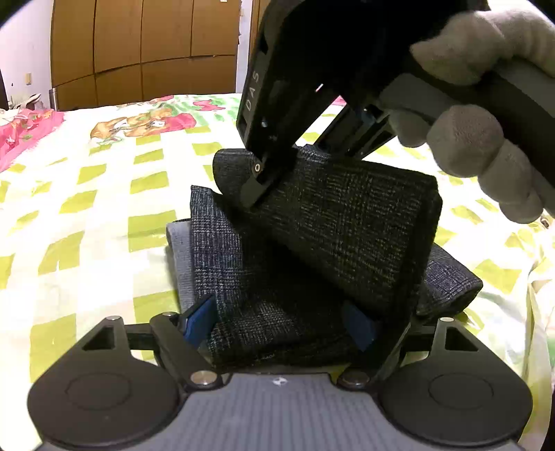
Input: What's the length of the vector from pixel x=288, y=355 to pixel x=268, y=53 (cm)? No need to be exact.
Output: Best guess: 15 centimetres.
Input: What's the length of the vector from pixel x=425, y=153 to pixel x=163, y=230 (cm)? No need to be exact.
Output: Best guess: 60 centimetres.
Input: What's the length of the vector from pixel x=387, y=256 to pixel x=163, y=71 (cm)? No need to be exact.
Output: Best guess: 234 centimetres.
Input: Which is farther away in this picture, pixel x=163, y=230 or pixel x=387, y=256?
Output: I'd go with pixel x=163, y=230.
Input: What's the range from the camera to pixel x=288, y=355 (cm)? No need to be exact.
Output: It's about 14 centimetres away.
